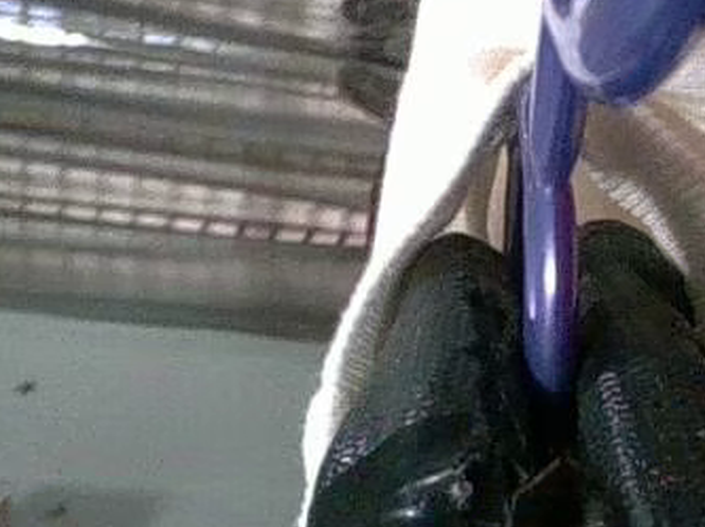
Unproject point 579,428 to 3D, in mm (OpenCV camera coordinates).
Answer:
(18, 13, 67)

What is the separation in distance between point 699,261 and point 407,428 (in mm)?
39

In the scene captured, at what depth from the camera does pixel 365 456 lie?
0.208 ft

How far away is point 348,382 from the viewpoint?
0.295ft

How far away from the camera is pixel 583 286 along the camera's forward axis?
0.076 meters

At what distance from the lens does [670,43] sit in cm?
5.2

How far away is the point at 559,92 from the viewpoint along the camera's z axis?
0.216 feet

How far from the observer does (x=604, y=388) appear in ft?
0.214

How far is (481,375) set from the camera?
0.064 meters

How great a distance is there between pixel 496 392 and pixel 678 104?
45mm

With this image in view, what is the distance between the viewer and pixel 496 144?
87mm

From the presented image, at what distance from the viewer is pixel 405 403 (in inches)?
2.54

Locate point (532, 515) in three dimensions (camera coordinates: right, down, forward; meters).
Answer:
(0.013, 0.018, 0.061)

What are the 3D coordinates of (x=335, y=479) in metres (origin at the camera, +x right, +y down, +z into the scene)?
(-0.001, 0.016, 0.064)
